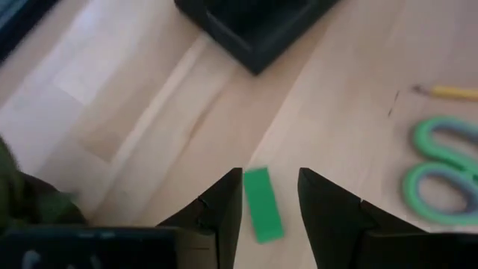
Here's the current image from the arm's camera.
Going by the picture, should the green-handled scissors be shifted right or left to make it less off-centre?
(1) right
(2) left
2

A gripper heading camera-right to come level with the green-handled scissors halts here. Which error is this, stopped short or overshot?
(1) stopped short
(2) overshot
1

